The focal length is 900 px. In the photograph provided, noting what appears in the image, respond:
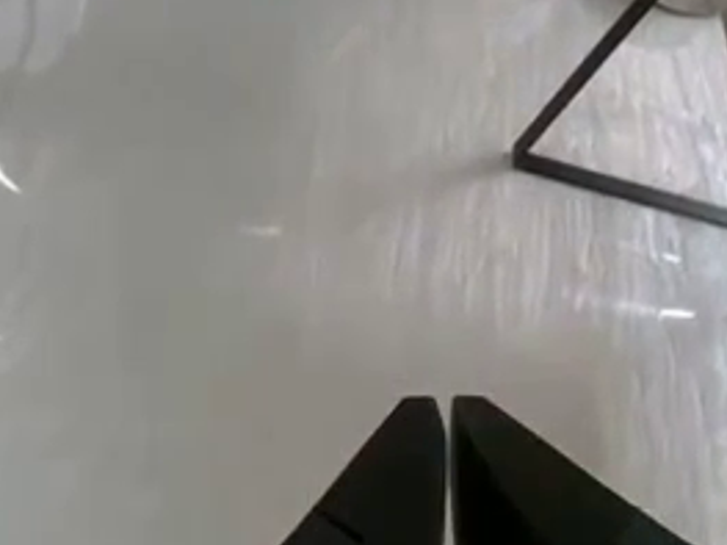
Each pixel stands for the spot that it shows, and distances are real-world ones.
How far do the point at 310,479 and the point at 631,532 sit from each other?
25.1cm

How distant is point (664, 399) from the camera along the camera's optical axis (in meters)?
0.387

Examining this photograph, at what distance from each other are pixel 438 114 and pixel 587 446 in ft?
0.547

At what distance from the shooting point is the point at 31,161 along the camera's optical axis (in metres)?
0.335

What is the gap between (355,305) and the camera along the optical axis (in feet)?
1.162

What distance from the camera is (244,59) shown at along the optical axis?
39.8cm

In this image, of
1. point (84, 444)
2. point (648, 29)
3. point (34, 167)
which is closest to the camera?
point (84, 444)

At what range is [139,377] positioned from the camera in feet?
1.011

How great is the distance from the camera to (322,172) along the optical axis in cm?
38.2

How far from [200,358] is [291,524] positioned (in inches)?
2.61

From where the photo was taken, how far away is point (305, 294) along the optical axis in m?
0.348

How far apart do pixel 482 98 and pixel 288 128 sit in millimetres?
107

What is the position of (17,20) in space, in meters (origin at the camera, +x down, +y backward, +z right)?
(-0.100, -0.365, -0.138)

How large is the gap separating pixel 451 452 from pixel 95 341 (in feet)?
0.783

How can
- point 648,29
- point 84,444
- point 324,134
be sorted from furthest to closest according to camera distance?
1. point 648,29
2. point 324,134
3. point 84,444

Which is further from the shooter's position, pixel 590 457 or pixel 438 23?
pixel 438 23

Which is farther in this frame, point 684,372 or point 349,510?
point 684,372

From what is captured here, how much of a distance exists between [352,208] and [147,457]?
13.7 cm

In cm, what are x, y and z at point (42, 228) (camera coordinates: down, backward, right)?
(-1.6, -32.3, -11.4)

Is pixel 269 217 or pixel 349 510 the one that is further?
pixel 269 217

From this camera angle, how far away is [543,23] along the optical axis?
0.489m

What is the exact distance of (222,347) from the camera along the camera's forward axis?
32.5 cm

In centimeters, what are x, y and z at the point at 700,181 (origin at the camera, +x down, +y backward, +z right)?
(-4.8, -47.1, 17.7)
